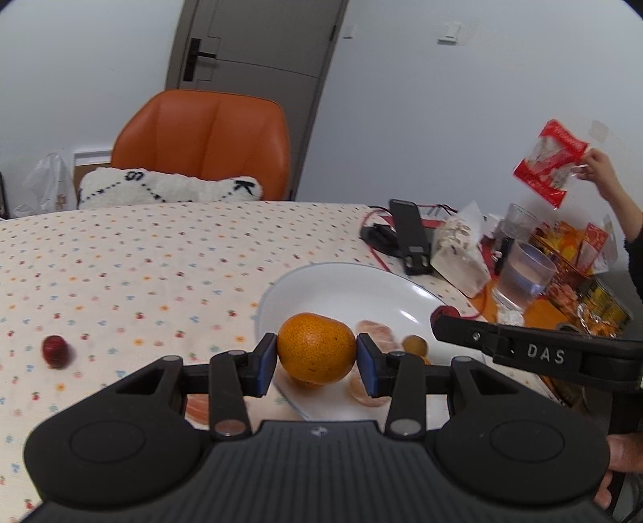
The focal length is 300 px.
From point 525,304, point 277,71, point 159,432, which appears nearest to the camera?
point 159,432

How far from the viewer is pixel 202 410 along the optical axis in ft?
0.55

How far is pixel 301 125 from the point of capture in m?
1.65

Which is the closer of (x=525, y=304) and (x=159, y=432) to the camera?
(x=159, y=432)

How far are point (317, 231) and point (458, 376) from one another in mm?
378

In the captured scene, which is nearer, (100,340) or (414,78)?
(100,340)

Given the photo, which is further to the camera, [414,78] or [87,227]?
[414,78]

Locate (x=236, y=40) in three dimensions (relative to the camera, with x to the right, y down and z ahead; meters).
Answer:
(-0.424, -1.179, 1.166)

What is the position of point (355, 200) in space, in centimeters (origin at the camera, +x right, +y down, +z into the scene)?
(17.3, -32.8, 139.9)

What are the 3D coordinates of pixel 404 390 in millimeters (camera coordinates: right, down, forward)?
(24, 35, 78)

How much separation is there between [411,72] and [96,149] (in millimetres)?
1564

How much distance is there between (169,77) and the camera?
113.0cm

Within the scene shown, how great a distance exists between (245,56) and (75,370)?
1623 mm

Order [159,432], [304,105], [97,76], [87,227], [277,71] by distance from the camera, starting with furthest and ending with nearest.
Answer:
[304,105] > [277,71] > [97,76] > [87,227] > [159,432]

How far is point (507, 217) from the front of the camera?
21.05 inches

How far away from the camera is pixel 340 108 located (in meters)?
1.43

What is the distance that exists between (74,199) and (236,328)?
148.5 centimetres

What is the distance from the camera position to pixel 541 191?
50.7 cm

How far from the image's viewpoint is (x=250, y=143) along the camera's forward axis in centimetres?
67.7

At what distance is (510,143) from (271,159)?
0.71m

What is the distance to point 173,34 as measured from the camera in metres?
1.00

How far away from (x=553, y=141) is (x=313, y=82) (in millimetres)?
1436

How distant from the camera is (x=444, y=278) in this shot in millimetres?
426
